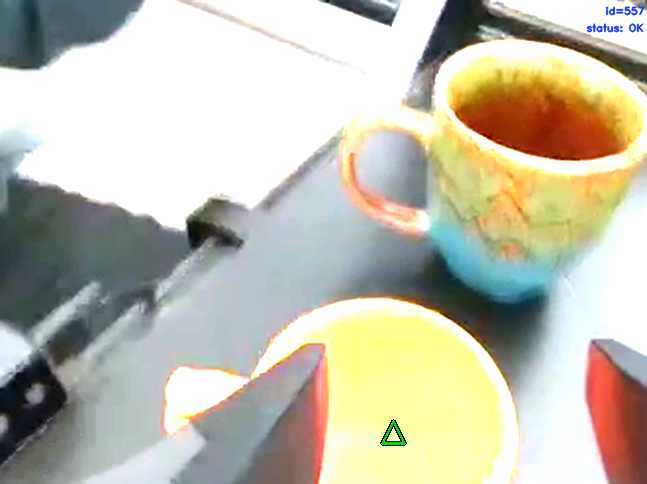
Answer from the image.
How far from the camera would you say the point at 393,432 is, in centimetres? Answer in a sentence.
In this image, the depth of the point at 393,432 is roughly 27.5 centimeters.

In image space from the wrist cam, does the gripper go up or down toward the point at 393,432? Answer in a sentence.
To line up on the point at 393,432, the camera view shows the gripper should go down.

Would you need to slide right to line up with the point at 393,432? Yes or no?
No.

